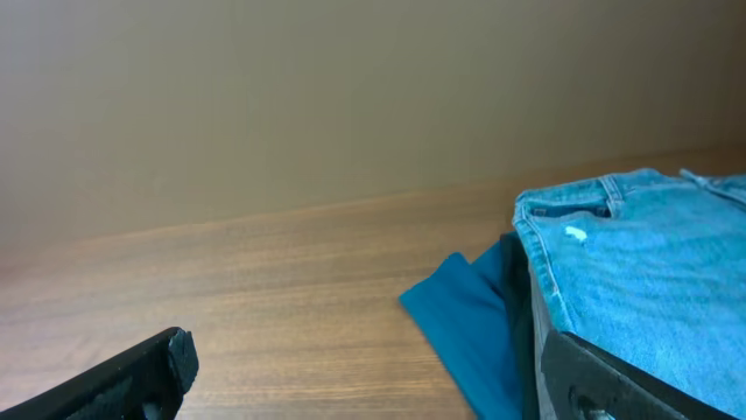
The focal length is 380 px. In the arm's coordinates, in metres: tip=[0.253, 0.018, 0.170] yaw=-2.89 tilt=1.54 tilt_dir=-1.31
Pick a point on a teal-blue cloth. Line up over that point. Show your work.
Teal-blue cloth: pixel (455, 302)
Where the gripper would land: below the image
Gap right in the image ≈ 0.045 m
Gap up in the image ≈ 0.210 m
Image right, in the arm's axes = (cos(yaw), sin(yaw)) = (cos(-2.89), sin(-2.89)) = (-0.969, -0.249)
Image up, in the arm's axes = (-sin(yaw), cos(yaw)) = (0.249, -0.969)
Move = gap right × image right + gap up × image up = 0.045 × (-0.969, -0.249) + 0.210 × (0.249, -0.969) = (0.009, -0.215) m
Target = tip + move = (0.253, 0.018) + (0.009, -0.215) = (0.262, -0.197) m
Length of the move = √(0.009² + (-0.215)²) = 0.215 m
Lined up already (within 0.02 m)? 0.215 ≥ 0.02, so no
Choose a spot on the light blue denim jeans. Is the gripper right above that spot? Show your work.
Light blue denim jeans: pixel (633, 237)
Where the gripper would land: below the image
Gap right in the image ≈ 0.212 m
Gap up in the image ≈ 0.225 m
Image right, in the arm's axes = (cos(yaw), sin(yaw)) = (cos(-2.89), sin(-2.89)) = (-0.969, -0.249)
Image up, in the arm's axes = (-sin(yaw), cos(yaw)) = (0.249, -0.969)
Move = gap right × image right + gap up × image up = 0.212 × (-0.969, -0.249) + 0.225 × (0.249, -0.969) = (-0.149, -0.271) m
Target = tip + move = (0.253, 0.018) + (-0.149, -0.271) = (0.104, -0.253) m
Length of the move = √((-0.149)² + (-0.271)²) = 0.309 m
Lined up (within 0.02 m)? 0.309 ≥ 0.02, so no
